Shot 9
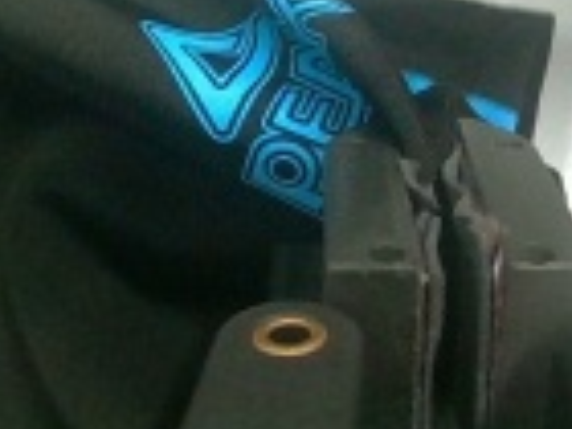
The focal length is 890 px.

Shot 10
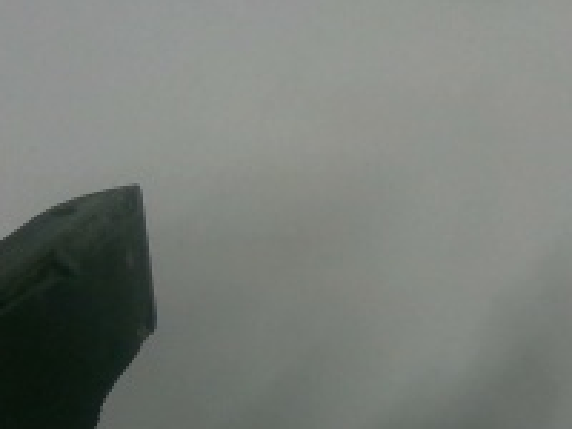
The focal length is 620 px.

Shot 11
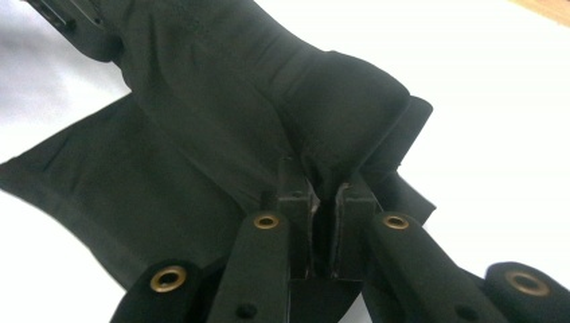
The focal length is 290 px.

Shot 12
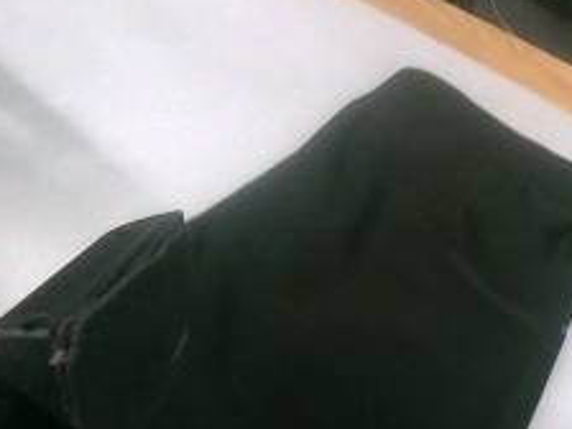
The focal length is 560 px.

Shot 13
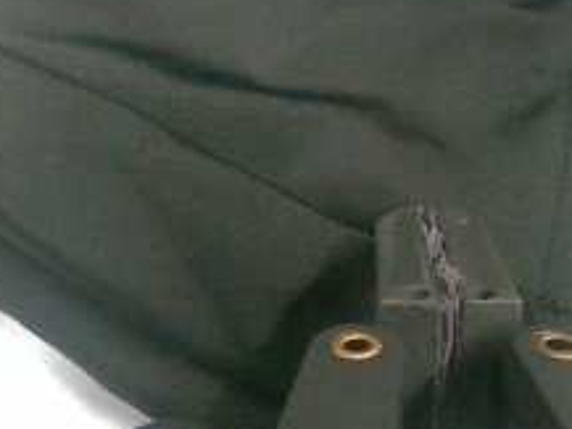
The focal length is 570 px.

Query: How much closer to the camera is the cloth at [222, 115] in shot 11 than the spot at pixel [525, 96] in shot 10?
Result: 43 mm
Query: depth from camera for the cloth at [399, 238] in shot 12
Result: 293 mm
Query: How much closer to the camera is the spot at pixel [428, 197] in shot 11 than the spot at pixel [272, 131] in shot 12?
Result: 173 mm
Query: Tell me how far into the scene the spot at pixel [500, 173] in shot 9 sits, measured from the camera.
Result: 97 mm
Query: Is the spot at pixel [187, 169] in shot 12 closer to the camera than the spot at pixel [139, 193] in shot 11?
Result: no
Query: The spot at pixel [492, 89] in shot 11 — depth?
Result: 234 mm
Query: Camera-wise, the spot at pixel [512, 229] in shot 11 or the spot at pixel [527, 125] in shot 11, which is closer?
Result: the spot at pixel [512, 229] in shot 11
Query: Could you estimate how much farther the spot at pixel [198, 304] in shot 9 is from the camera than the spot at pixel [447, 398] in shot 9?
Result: 113 mm
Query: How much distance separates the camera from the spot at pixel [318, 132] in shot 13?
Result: 137 mm
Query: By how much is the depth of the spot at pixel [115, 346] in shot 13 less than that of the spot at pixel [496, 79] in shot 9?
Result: 118 mm
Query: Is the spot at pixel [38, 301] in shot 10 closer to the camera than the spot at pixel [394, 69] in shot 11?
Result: yes
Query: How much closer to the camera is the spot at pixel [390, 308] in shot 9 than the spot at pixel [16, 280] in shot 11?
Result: 74 mm
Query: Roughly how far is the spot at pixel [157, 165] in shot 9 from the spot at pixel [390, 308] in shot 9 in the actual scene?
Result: 137 mm
